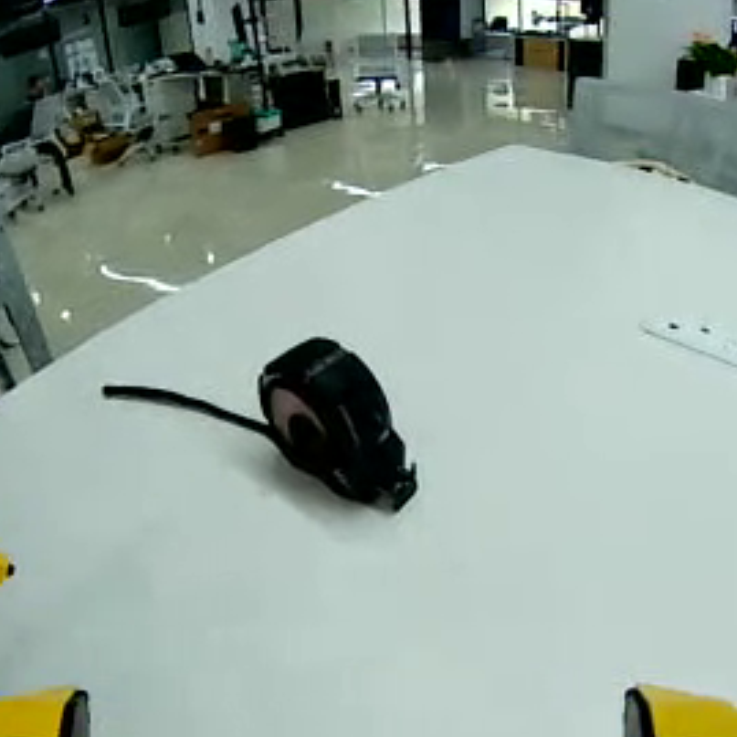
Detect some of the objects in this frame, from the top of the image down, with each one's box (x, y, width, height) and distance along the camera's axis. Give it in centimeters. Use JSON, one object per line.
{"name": "office chair", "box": [351, 33, 57, 79], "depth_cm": 521.4}
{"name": "black tape measure", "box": [101, 337, 318, 173], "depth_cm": 32.2}

